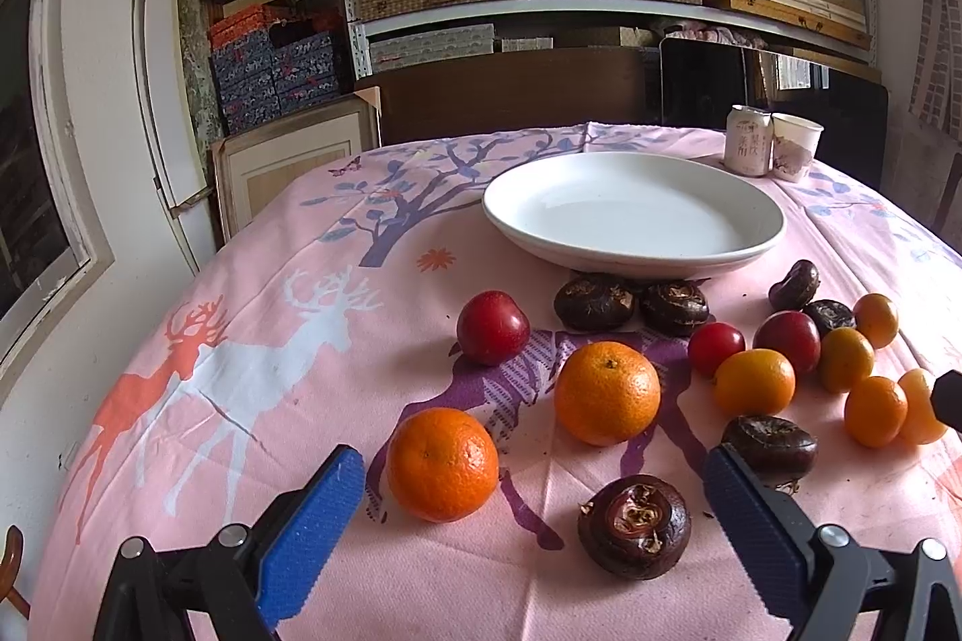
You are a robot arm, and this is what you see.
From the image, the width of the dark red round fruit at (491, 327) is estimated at 4 centimetres.
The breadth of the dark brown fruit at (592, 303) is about 5 centimetres.
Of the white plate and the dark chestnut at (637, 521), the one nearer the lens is the dark chestnut.
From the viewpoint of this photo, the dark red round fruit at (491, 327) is 21 centimetres away.
